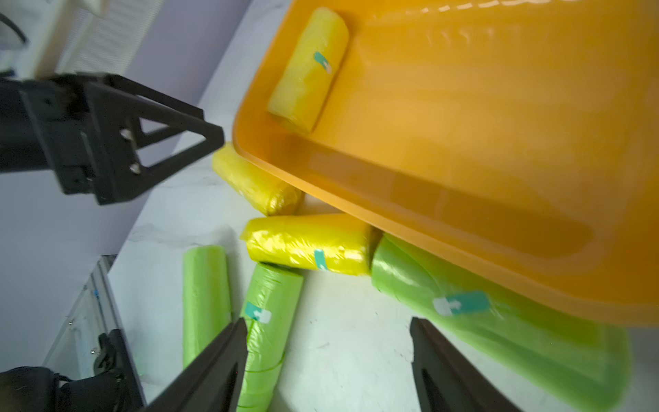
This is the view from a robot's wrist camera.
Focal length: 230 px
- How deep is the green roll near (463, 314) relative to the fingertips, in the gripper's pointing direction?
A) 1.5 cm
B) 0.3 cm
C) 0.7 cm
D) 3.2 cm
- D)
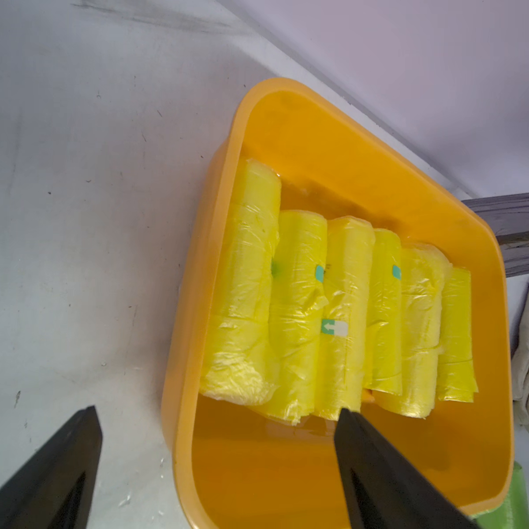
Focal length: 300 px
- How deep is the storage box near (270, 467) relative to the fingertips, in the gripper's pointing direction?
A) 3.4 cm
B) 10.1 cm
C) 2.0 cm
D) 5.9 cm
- D)
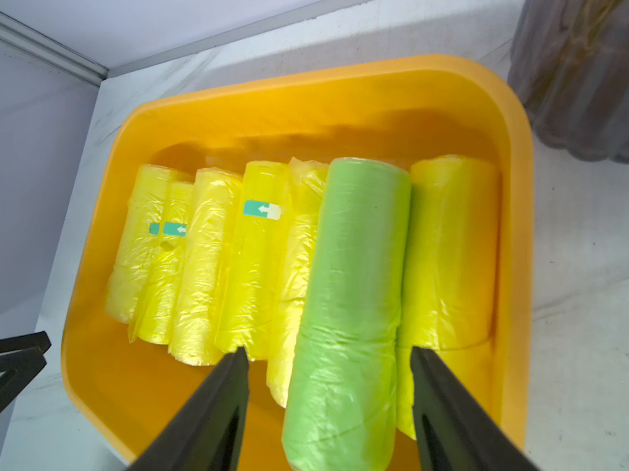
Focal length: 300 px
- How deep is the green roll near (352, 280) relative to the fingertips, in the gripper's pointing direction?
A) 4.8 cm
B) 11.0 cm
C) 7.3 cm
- A)
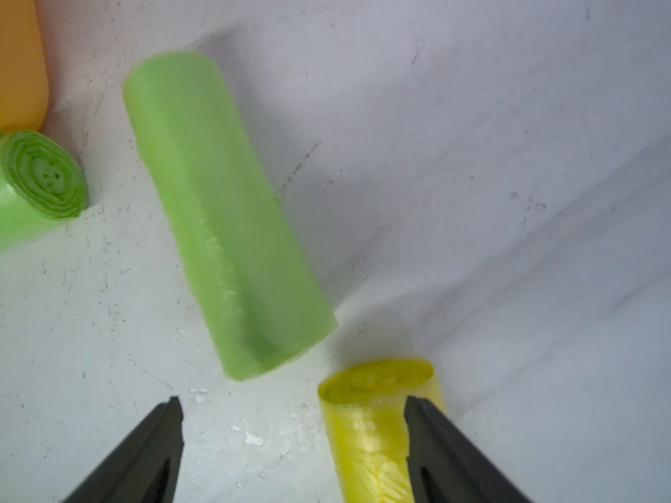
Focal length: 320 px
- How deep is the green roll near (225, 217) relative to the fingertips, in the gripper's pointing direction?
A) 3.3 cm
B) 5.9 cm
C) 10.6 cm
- B)
